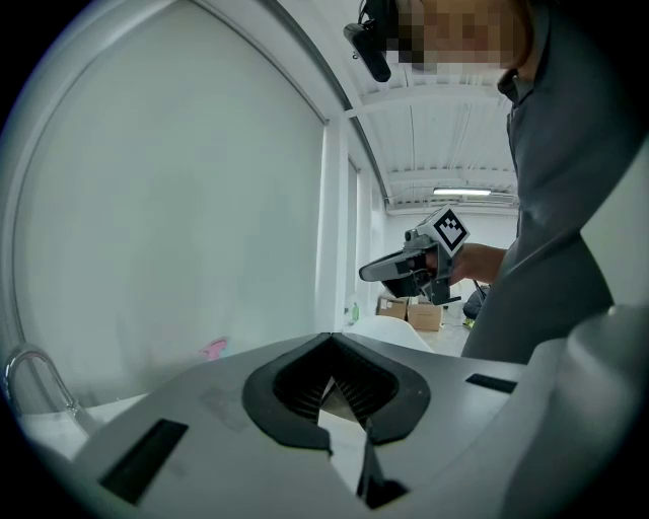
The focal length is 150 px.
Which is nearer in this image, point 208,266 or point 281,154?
point 208,266

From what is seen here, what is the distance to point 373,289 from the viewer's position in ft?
7.813

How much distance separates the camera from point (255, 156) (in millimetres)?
651

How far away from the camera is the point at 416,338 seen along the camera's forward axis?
3.517ft

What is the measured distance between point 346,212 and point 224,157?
3.206ft

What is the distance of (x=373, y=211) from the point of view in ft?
8.963

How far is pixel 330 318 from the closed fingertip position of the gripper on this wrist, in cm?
113.6

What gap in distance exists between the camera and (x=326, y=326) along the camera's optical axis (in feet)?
3.863

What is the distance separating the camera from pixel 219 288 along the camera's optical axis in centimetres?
55.9

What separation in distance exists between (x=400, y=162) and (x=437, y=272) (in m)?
2.759

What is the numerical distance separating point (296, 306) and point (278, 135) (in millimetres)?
1117

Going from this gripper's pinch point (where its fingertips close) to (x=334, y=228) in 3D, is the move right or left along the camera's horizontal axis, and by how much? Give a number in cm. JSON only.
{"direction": "right", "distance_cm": 5.1}

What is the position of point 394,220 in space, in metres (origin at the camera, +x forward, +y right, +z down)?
(3.727, 1.780, -1.015)

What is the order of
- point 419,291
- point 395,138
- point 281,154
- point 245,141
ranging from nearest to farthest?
point 419,291 < point 245,141 < point 281,154 < point 395,138

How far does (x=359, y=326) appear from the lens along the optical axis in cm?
140.3

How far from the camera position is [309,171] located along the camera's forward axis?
1.074 meters

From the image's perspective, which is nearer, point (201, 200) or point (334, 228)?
point (201, 200)

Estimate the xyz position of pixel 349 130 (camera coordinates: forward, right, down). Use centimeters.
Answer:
(137.2, 24.9, -141.5)

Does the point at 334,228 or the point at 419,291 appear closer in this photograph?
the point at 419,291

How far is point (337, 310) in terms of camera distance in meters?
1.177

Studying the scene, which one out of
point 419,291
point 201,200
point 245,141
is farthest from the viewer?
point 245,141

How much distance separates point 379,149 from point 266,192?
177.0 cm

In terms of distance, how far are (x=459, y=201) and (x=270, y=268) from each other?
4.285 metres

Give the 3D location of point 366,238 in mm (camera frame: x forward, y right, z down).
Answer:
(2018, 541, -280)

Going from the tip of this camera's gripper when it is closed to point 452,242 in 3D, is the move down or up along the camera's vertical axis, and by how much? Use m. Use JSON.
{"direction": "up", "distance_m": 0.080}

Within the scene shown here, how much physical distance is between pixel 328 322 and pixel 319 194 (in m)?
1.055

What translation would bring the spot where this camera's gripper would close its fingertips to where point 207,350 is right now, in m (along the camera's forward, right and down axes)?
(0.185, -0.308, 0.176)
